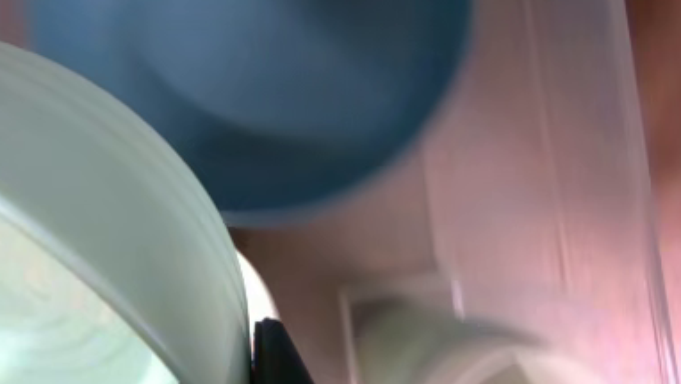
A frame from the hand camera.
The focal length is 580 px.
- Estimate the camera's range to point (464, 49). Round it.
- ~29cm
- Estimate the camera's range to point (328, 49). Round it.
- ~31cm
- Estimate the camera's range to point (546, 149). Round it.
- ~37cm
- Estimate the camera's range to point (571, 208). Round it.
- ~38cm
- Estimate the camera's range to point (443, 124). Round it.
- ~35cm
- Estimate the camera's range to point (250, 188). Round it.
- ~27cm
